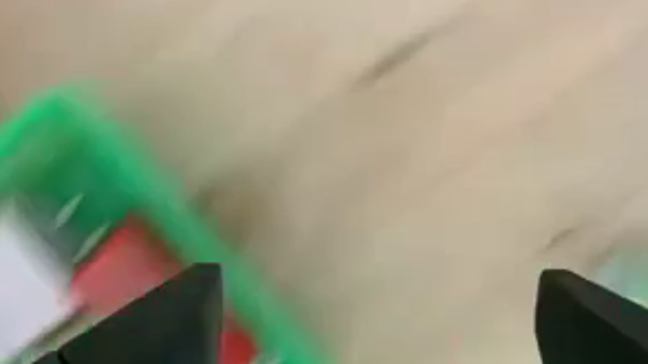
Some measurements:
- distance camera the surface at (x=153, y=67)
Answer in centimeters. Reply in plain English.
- Judging by eye, the surface at (x=153, y=67) is 23.5 centimeters from the camera.
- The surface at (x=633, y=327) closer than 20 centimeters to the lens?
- Yes.
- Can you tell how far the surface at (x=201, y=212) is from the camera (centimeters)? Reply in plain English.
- The surface at (x=201, y=212) sits 24.8 centimeters from the camera.
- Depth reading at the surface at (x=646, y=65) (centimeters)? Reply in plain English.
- The distance from the camera to the surface at (x=646, y=65) is 24.5 centimeters.
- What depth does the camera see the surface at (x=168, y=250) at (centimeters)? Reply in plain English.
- The surface at (x=168, y=250) sits 20.5 centimeters from the camera.
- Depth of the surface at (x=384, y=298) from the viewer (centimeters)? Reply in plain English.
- The surface at (x=384, y=298) appears at a camera distance of 26.0 centimeters.
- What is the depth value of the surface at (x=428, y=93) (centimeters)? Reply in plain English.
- The camera sees the surface at (x=428, y=93) at a depth of 24.3 centimeters.
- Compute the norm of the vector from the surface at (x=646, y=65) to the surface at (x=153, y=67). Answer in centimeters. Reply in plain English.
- A string stretched from the surface at (x=646, y=65) to the surface at (x=153, y=67) would measure 16.8 centimeters.
